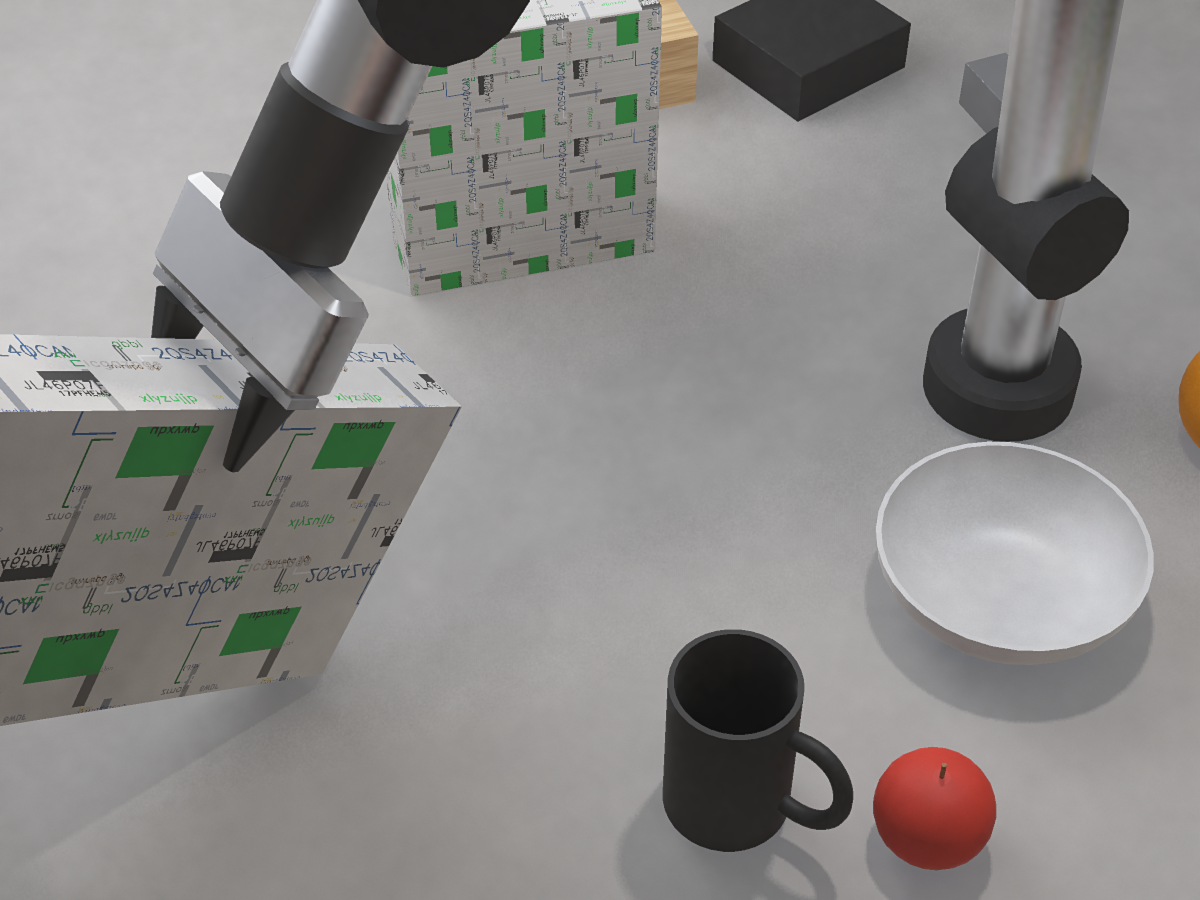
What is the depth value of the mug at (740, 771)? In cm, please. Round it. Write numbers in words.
ninety-four centimetres
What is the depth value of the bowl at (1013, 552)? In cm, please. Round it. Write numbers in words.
one hundred twelve centimetres
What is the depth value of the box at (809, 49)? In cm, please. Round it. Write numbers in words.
one hundred forty centimetres
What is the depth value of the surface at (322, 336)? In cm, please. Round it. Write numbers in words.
eighty-three centimetres
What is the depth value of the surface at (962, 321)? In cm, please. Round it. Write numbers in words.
one hundred twenty-one centimetres
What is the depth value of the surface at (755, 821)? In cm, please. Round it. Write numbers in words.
ninety-seven centimetres
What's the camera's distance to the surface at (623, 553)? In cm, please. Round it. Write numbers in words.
one hundred thirteen centimetres
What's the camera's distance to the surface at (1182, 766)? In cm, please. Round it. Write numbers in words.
one hundred three centimetres
